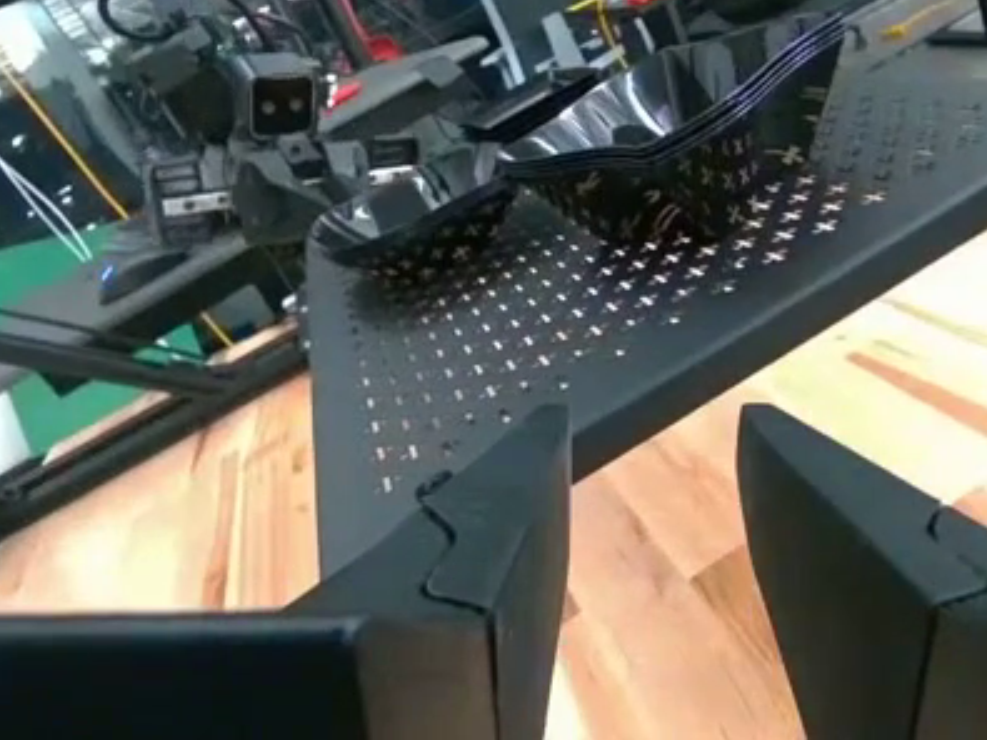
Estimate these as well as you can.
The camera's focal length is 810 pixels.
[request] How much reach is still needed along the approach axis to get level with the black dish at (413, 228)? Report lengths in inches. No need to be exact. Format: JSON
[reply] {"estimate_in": 7}
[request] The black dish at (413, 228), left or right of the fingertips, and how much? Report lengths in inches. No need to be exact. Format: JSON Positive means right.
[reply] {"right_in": -3}
